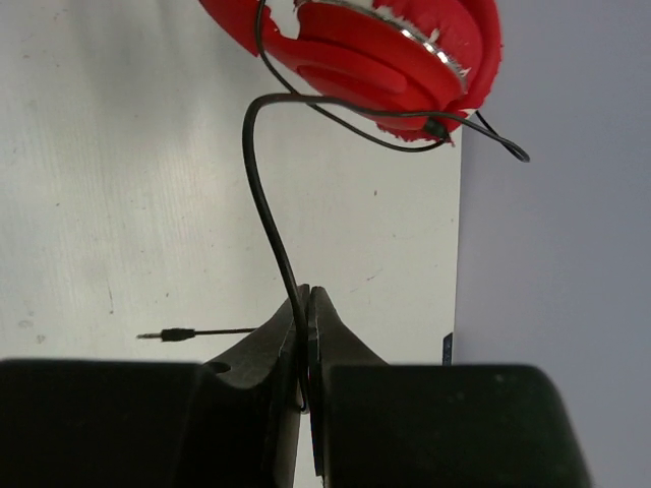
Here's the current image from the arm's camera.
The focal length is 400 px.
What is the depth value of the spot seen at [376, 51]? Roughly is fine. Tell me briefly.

Approximately 16 centimeters.

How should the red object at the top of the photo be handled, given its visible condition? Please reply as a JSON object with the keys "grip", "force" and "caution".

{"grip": "hold it by a firm, intact part", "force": "gentle", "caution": "avoid rubbing the worn, flaking covering or pulling on anything attached"}

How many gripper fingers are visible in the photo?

Two fingers

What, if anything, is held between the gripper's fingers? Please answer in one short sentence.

The gripper appears to be holding a thin black cable.

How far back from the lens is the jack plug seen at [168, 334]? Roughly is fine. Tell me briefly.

Approximately 34 centimeters.

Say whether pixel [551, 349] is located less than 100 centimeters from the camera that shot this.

Yes

